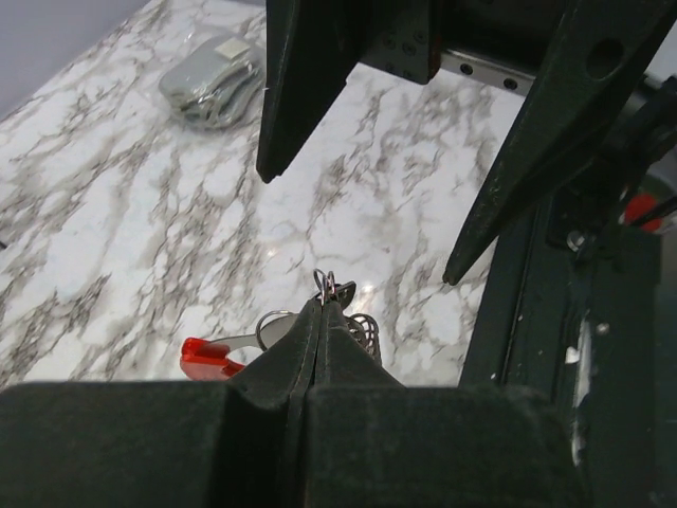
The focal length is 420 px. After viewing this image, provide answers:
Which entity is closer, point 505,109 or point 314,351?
point 314,351

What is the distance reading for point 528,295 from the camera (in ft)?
1.372

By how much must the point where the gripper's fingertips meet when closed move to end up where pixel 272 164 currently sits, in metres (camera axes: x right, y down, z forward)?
(-0.023, -0.059, 0.029)

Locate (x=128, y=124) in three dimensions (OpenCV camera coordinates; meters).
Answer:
(-0.300, -0.190, 0.580)

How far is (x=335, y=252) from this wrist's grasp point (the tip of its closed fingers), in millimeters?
304

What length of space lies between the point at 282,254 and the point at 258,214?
0.066 metres

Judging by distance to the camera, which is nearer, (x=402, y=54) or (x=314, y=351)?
(x=314, y=351)

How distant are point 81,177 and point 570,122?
0.578 metres

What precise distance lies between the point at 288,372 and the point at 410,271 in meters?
0.361

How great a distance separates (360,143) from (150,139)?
0.935 feet

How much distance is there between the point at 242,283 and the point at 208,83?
0.280m

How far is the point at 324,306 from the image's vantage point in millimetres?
139

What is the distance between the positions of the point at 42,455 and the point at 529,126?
0.423 ft

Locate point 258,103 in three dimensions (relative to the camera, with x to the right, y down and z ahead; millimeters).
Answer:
(-118, -222, 589)

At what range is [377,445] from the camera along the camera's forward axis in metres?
0.031

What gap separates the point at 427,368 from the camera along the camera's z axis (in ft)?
1.246

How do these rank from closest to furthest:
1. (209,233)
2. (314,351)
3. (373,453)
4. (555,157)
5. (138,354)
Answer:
(373,453)
(314,351)
(555,157)
(138,354)
(209,233)

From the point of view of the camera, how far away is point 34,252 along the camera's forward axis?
466mm

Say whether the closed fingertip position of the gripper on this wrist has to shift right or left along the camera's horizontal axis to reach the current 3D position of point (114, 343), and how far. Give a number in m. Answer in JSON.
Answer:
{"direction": "left", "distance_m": 0.216}

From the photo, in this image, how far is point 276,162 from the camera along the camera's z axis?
17.9 centimetres

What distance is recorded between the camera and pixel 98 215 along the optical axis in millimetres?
492

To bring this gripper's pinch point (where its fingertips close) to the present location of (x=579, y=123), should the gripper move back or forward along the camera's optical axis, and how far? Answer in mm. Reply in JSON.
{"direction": "back", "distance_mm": 32}

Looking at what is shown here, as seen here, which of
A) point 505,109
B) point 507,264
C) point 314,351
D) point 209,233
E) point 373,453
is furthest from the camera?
point 505,109

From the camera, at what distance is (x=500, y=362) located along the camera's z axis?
15.11 inches

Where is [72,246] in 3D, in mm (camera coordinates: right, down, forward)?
(-307, -15, 469)

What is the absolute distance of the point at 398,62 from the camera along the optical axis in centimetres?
18.7

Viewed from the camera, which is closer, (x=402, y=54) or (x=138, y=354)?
(x=402, y=54)
